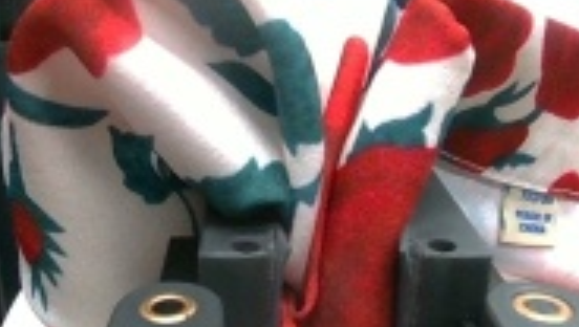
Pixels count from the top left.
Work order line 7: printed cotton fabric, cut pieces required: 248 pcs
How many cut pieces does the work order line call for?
248 pcs
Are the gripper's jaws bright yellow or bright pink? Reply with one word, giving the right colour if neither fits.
Grey
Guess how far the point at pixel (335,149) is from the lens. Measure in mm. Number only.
94
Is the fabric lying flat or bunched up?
The fabric is bunched up in folds.
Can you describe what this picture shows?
White fabric with a red and green floral print is bunched up between and behind the dark grey jaws of a gripper, with a small label visible on the right.
